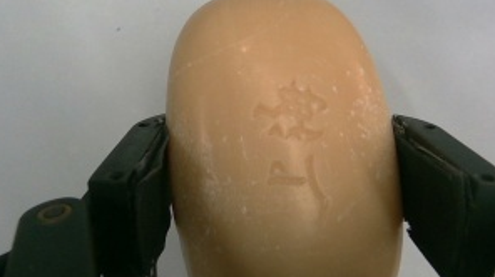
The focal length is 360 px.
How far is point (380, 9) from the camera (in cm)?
18.1
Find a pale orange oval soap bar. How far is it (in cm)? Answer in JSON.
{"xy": [285, 189], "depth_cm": 6.4}
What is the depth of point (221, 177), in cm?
6.6
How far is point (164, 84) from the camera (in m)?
0.165
